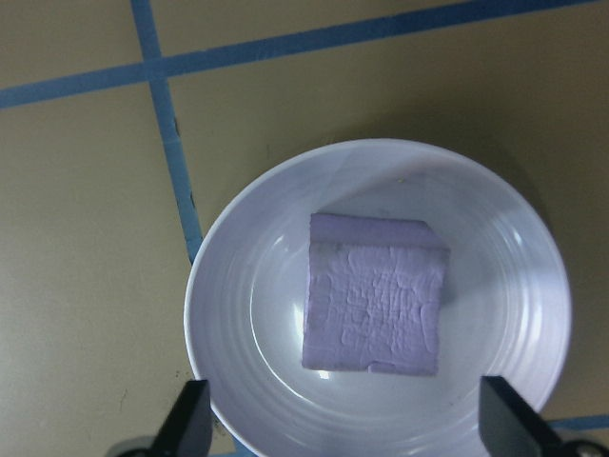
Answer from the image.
I want to know how far pixel (519, 56) is from the camera. (in centimeters) 22.8 cm
Depth reading at pixel (66, 387) (centimeters)? 29.3 cm
Can you tell how far pixel (127, 185) is from the camera (centimeters)? 25.8 cm
distance from camera to pixel (181, 288) (centimeters)? 27.1 cm
the camera and pixel (278, 47) less than 13 cm apart? no
Let me know whether pixel (322, 185) is farther from the camera than 9.8 cm. yes
How far away does pixel (35, 407) sit from the point where this was shot (centimeters)? 29.8 cm
